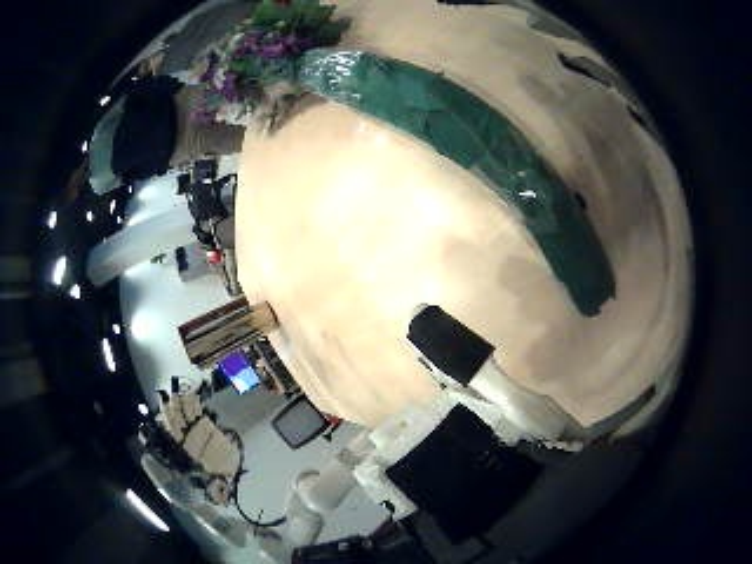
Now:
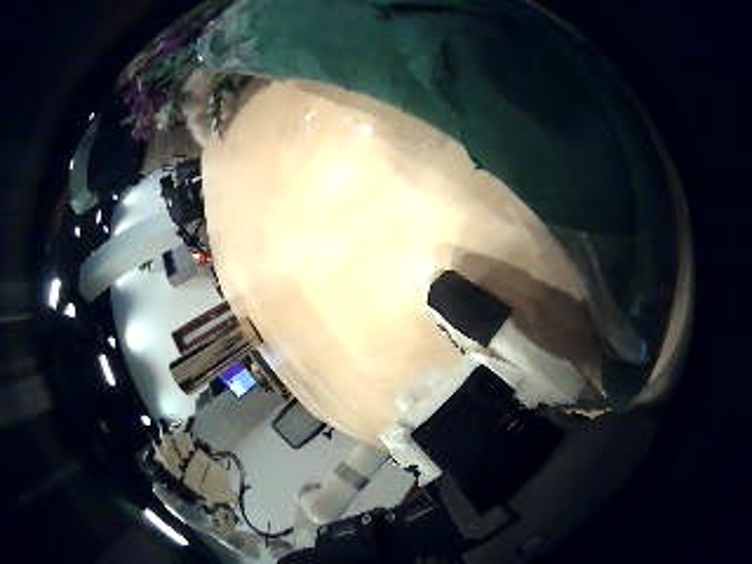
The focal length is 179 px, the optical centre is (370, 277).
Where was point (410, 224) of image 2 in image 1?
[417, 195]
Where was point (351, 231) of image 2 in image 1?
[382, 203]
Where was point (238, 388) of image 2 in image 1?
[241, 384]
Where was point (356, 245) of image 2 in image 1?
[384, 211]
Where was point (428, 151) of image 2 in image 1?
[427, 156]
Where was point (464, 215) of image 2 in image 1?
[446, 188]
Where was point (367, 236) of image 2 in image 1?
[392, 204]
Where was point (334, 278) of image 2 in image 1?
[366, 238]
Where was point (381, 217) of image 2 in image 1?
[401, 192]
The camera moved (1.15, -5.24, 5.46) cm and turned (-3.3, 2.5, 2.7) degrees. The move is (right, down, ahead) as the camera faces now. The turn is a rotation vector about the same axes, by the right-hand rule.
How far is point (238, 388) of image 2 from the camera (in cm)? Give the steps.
Same point in image 1: (241, 384)
Lens distortion: too large to triangulate
Estimated depth ≈ 150.4 cm
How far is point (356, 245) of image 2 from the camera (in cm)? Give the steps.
Same point in image 1: (384, 211)
Lens distortion: small
Corrected for the turn = (384, 211) rotated by (3.3, -2.5, -2.7) degrees = (373, 199)
Parallax in y = 199 − 245 = -46 px
Pixels from centre = 199 − 277 = -78 px
Depth = (focal length × move down − pixels from centre × move ahead) ÷ parallax = (179 × (-5.24) − (-78) × 5.46) ÷ (-46) = (-937.96 − (-425.88)) ÷ (-46) = -512.08 ÷ (-46) = 11.1 cm
